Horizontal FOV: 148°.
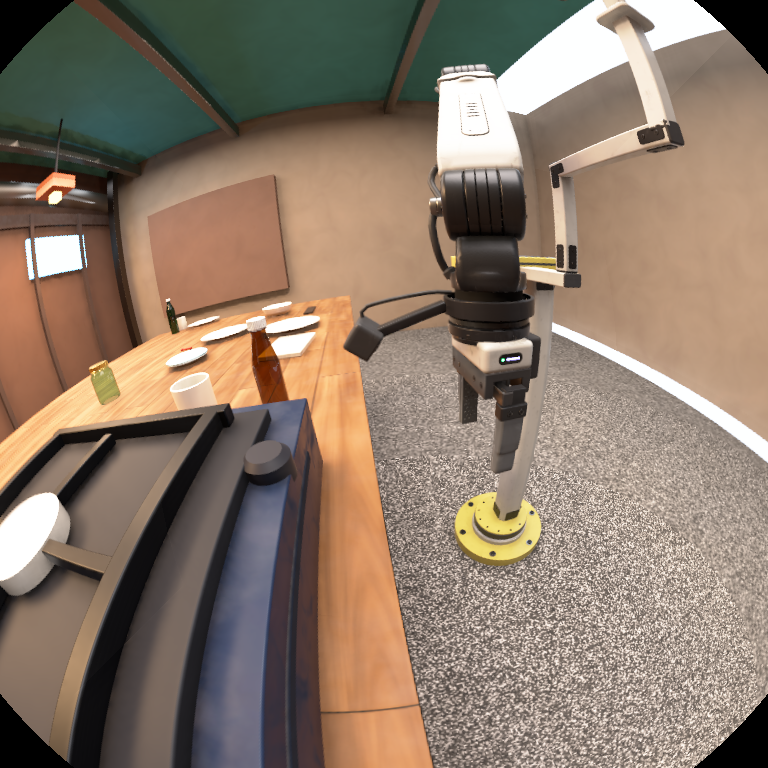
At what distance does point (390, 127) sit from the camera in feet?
9.234

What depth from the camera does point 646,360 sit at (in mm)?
2221

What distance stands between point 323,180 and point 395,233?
1.158 m

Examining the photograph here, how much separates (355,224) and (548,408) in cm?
301.7

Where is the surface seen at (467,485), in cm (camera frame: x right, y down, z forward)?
(39.9, 48.5, 132.9)

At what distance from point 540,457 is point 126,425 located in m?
1.668

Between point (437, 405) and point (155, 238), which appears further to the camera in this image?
point (155, 238)

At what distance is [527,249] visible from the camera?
3.683 meters

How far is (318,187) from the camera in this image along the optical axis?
120.80 inches

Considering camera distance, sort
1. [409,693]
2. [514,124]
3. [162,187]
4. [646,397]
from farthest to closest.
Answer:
[514,124] > [162,187] > [646,397] > [409,693]

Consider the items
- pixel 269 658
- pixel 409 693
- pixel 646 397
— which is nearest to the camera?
pixel 269 658

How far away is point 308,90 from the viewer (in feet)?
7.049

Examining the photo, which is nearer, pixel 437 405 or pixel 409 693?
pixel 409 693

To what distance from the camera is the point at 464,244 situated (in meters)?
0.179

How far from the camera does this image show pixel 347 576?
0.231 metres

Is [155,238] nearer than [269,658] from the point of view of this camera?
No

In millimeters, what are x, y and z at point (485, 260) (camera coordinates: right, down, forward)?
(66, -80, 174)

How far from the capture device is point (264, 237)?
10.273ft

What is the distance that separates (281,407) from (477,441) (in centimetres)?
148.7

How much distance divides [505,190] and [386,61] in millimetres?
3549

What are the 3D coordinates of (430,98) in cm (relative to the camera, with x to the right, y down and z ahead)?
(61.0, -374.4, 258.6)

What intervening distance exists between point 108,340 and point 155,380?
143.55 inches

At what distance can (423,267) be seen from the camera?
3658 millimetres
